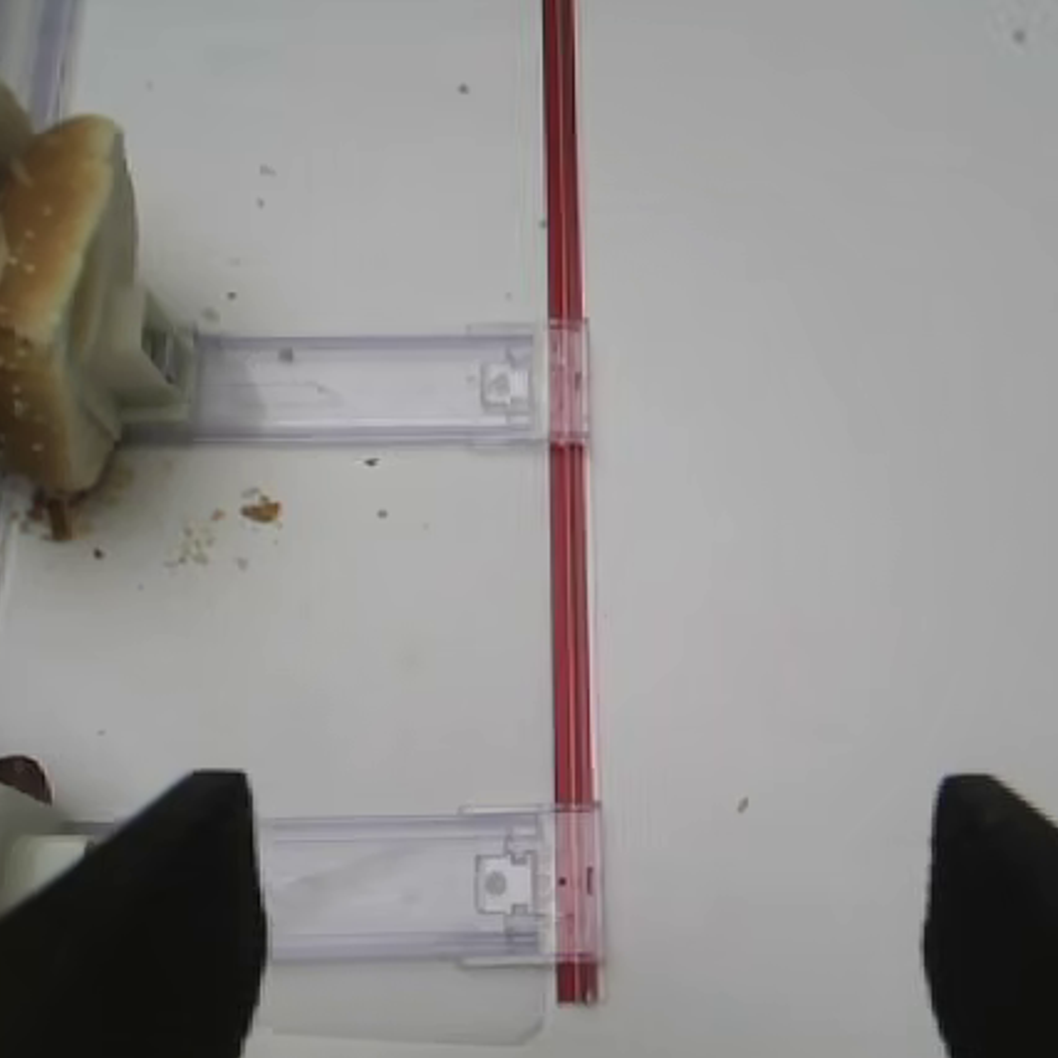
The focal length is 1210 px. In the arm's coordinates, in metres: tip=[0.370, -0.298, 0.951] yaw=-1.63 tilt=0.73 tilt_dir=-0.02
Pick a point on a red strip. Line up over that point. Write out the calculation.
Red strip: pixel (563, 472)
Going straight down, the gripper lands at: (616, 937)
Offset right in the picture ≈ -0.015 m
Offset up in the picture ≈ 0.128 m
Picture right, in the arm's axes = (cos(yaw), sin(yaw)) = (cos(-1.63), sin(-1.63)) = (-0.059, -0.998)
Picture up, in the arm's axes = (-sin(yaw), cos(yaw)) = (0.998, -0.059)
Move = offset right × picture right + offset up × picture up = -0.015 × (-0.059, -0.998) + 0.128 × (0.998, -0.059) = (0.129, 0.007) m
New position = tip + move = (0.370, -0.298) + (0.129, 0.007) = (0.499, -0.291) m
Length of the move = √(0.129² + 0.007²) = 0.129 m
Lined up to begin with (within 0.02 m)? 0.129 ≥ 0.02, so no
